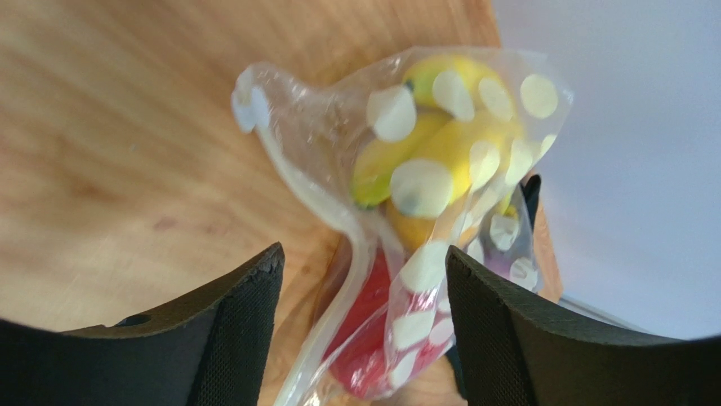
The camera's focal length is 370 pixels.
Q: Fingertips to the bag near (404,148), what's the distance, in mm?
A: ~67 millimetres
